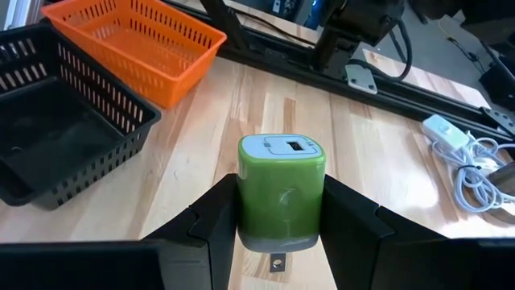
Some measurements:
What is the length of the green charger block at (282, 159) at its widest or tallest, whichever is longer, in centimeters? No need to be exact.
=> 4
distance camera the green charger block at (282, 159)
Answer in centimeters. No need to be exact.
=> 8
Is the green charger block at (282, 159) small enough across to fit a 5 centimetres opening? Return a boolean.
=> True
